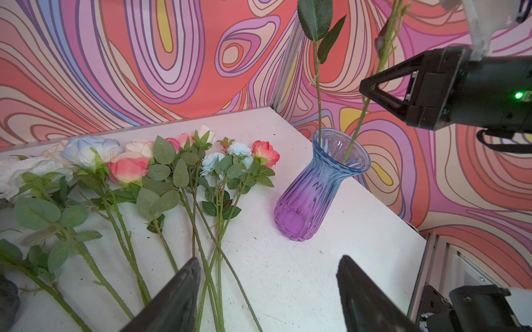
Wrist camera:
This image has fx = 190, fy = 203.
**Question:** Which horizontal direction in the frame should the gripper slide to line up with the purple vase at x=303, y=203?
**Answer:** right

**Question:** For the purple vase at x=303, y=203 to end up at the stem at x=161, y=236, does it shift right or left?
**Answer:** left

